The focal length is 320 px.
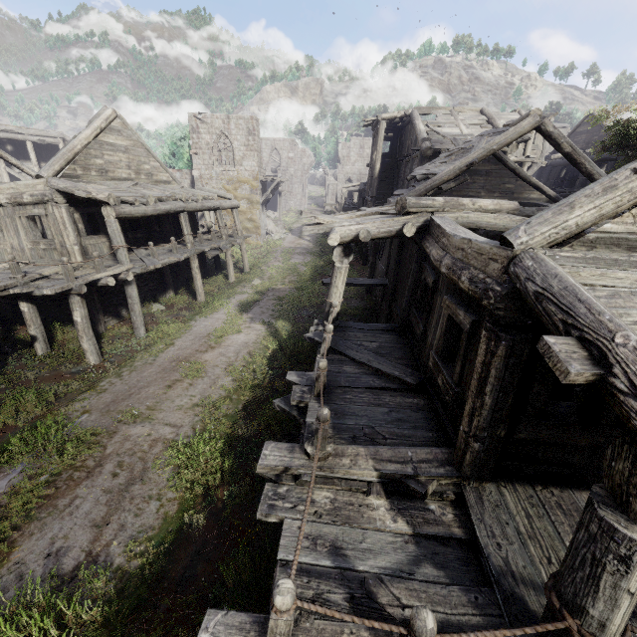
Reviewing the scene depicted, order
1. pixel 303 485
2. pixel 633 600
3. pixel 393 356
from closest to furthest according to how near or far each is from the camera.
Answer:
pixel 633 600
pixel 303 485
pixel 393 356

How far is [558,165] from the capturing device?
2761cm

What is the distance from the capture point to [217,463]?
6.93 metres

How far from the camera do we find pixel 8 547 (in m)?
5.17

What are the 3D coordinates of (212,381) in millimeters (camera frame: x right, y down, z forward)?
(-3279, 1955, 9852)

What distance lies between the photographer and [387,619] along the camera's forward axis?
10.2ft

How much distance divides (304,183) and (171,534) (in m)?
53.7

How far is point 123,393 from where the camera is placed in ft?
29.9

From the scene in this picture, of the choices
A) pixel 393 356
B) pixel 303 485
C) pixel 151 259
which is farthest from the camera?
pixel 151 259

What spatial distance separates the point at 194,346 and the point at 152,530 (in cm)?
711

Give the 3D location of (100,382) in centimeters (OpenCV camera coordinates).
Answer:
(-670, 197, 977)

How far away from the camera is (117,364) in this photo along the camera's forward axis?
10.9 meters

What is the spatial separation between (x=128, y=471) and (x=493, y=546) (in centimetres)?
668

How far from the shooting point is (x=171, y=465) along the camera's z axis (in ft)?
22.4

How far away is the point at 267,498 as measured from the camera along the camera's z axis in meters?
4.35

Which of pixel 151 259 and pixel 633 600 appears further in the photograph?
pixel 151 259

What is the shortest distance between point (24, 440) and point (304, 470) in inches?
271

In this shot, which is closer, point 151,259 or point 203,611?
point 203,611

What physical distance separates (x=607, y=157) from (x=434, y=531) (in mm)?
30270

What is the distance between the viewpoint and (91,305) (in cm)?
1296

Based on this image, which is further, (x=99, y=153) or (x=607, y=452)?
(x=99, y=153)

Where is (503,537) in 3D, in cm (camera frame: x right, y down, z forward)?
(219, 260, 377)

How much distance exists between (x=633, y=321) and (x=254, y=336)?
1142 cm
